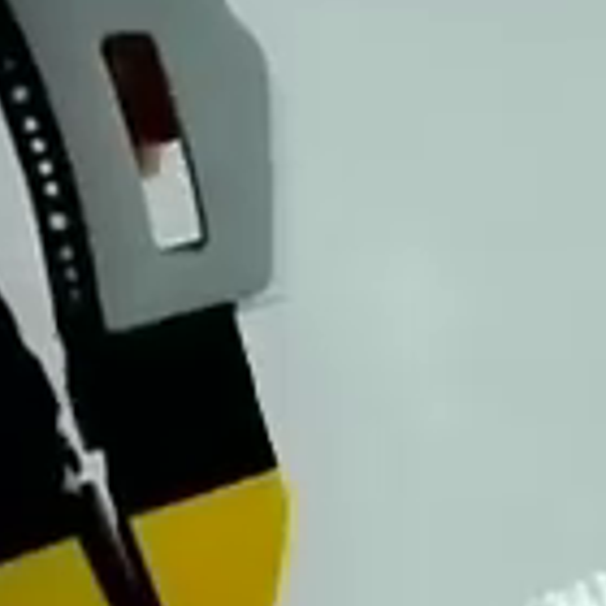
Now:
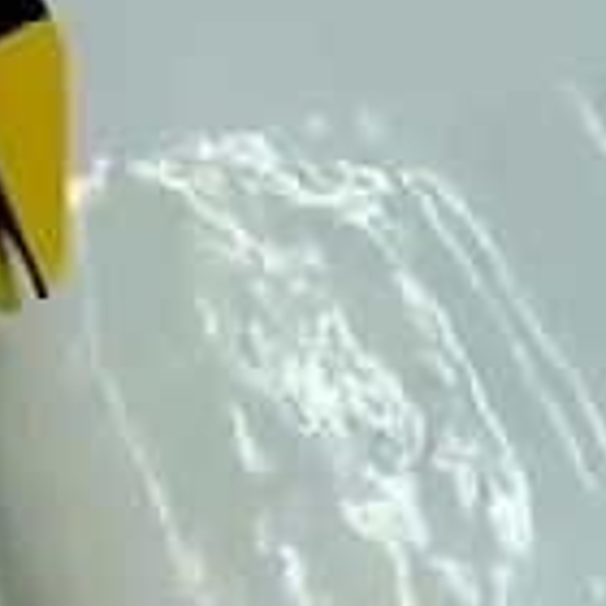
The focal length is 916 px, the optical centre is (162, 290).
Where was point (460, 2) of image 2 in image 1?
out of view
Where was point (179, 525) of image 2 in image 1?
out of view
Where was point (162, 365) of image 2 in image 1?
out of view
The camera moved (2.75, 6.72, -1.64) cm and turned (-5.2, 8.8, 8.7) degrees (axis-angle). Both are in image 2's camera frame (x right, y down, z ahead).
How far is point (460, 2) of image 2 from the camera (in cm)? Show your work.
Match in image 1: out of view, so can't triangulate
Depth by eye ≈ 27.7 cm
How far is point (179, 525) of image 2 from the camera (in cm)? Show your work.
Match in image 1: out of view, so can't triangulate
Depth by eye ≈ 17.0 cm
